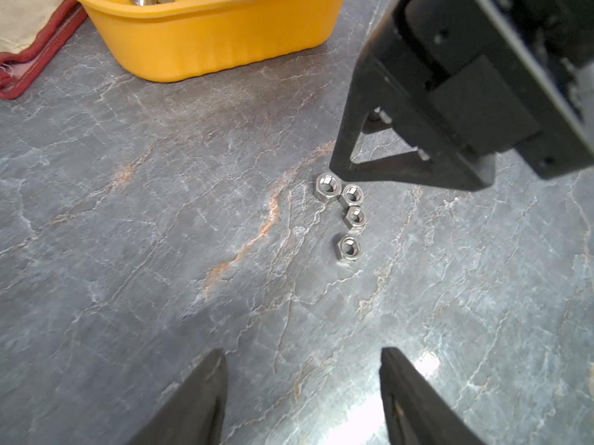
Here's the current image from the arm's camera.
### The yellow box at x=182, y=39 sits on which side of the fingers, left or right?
Left.

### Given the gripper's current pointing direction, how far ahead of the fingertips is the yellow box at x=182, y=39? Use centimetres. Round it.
16 cm.

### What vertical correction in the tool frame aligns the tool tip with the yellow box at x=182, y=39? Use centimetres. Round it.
12 cm up.

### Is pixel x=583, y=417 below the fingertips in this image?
Yes.

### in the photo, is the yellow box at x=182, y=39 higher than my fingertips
Yes.

